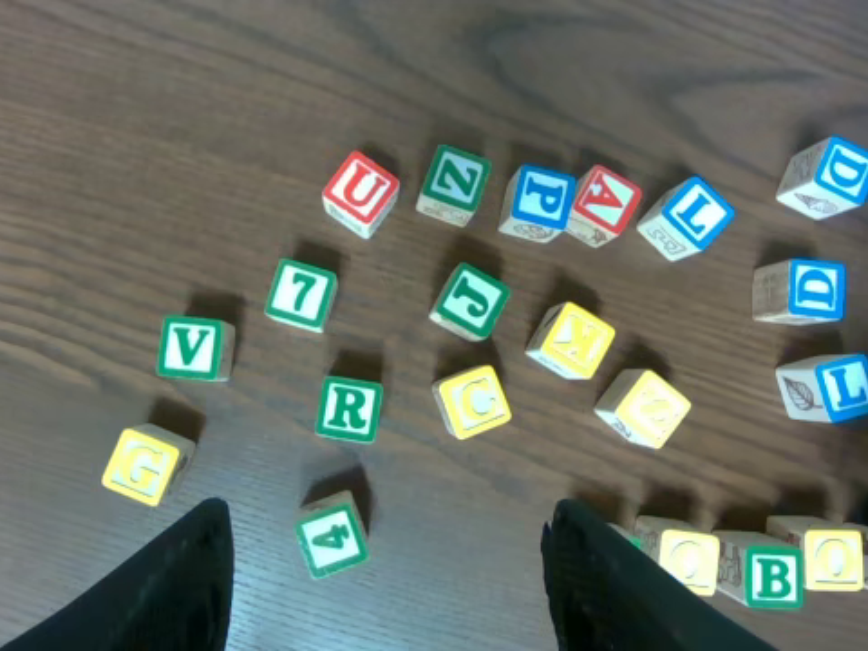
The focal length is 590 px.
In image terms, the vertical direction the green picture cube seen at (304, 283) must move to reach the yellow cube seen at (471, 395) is down.
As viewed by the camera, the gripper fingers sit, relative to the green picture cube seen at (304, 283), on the right.
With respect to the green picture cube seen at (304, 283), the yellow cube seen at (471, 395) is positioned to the right in the frame.
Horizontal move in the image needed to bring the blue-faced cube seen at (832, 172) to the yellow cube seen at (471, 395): left.
